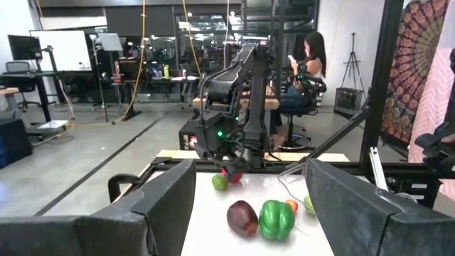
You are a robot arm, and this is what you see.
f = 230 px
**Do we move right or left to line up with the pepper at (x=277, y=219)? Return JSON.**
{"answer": "right"}

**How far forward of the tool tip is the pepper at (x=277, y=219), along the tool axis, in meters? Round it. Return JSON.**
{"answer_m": 0.30}

